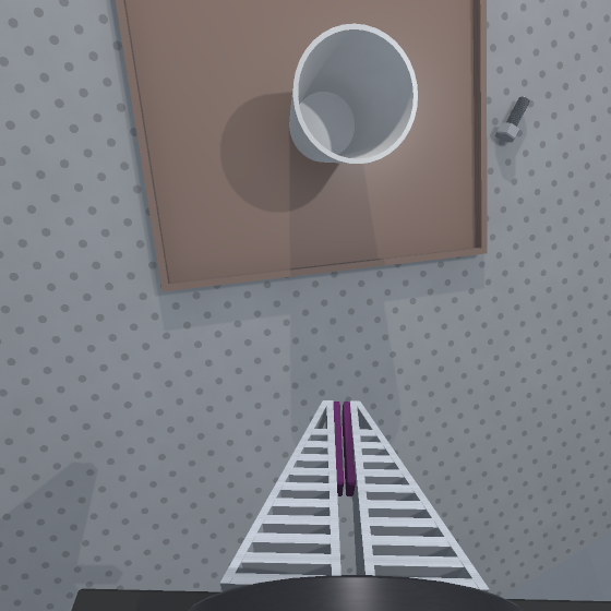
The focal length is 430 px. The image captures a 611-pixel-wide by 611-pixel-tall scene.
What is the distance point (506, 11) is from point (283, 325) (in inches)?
12.57

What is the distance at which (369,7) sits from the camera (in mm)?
333

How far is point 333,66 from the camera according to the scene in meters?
0.295

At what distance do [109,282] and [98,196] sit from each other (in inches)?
2.52

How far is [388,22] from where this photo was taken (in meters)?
0.338

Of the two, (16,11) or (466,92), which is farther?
(466,92)

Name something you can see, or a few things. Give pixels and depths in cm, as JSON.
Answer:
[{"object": "tray", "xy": [252, 165], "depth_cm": 33.8}, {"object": "cup", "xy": [352, 96], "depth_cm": 32.7}, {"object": "bolt", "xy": [513, 121], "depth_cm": 36.4}]

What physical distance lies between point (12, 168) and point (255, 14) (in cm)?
20.8

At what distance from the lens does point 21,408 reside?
34.0cm

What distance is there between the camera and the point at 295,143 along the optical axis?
13.16 inches

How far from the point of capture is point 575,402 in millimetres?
446

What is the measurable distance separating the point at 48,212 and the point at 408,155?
283 millimetres

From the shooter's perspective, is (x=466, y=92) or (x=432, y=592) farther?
(x=466, y=92)

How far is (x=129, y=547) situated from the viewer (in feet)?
1.244

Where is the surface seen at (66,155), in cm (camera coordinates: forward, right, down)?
(31.4, -17.3, -10.9)

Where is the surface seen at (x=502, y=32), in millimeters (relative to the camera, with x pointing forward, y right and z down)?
(360, 164, -227)

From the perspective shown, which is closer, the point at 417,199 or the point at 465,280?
the point at 417,199

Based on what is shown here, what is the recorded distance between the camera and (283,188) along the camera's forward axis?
34.5 centimetres
